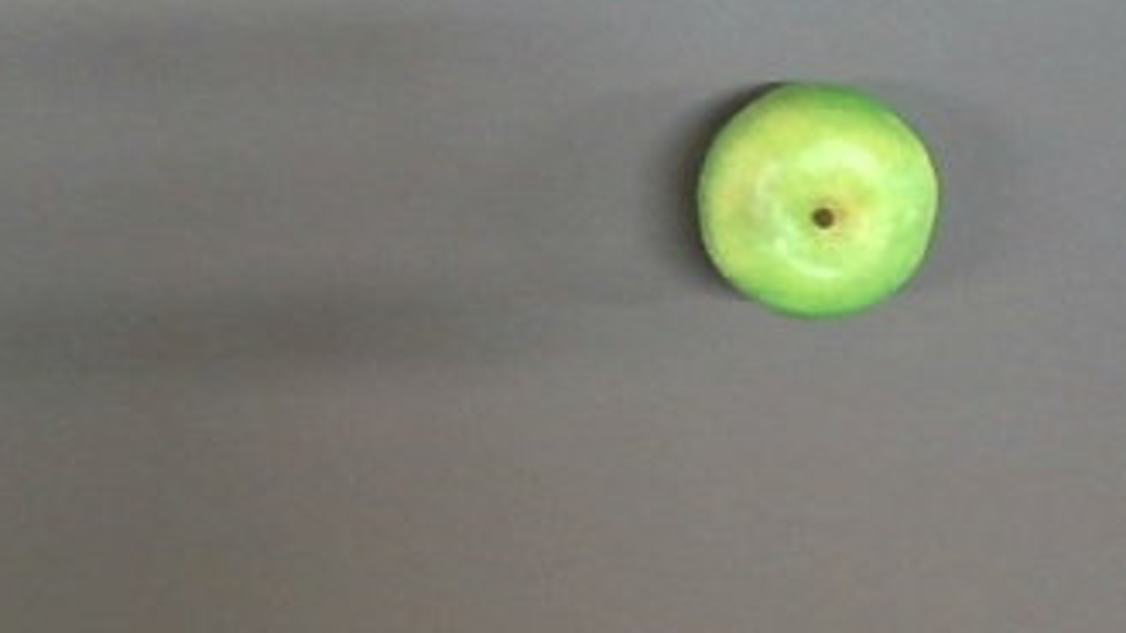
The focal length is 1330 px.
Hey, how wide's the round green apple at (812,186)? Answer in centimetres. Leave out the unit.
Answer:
8.0
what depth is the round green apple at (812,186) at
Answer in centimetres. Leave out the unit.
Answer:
44.7
